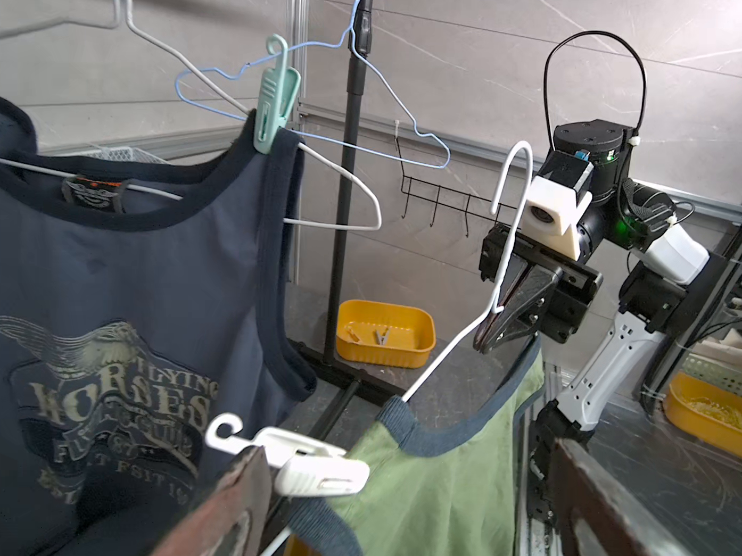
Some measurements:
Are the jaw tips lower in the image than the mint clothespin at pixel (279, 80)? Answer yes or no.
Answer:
yes
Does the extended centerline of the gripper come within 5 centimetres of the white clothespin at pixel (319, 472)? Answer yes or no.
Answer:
no
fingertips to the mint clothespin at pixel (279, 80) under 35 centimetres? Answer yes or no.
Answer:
yes
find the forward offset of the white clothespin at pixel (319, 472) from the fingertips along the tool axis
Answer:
3.9 centimetres
